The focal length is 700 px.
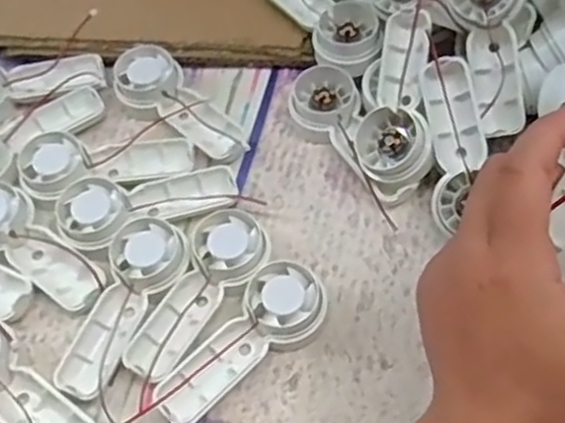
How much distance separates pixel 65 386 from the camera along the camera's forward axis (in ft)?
1.28

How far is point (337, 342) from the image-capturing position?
0.40 metres

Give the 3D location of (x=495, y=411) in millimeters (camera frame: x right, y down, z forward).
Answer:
(79, 74, 255)

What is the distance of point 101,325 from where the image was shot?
16.17 inches

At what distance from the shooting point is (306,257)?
1.413ft

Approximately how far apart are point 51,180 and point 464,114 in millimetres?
260

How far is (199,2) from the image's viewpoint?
1.719ft

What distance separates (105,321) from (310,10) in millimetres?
257

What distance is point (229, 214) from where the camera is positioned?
1.397ft

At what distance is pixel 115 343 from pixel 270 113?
0.19 m

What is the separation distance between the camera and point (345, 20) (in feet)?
1.59

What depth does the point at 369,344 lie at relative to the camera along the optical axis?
0.40 m

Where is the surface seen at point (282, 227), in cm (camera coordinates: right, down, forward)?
(0.1, 1.0, 44.3)

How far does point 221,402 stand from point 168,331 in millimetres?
51

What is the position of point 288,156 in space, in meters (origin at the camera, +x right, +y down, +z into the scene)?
(0.005, -0.037, 0.470)

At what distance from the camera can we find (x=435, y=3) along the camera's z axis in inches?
18.04

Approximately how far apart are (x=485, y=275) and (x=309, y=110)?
0.762ft

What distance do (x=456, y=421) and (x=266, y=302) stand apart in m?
0.15
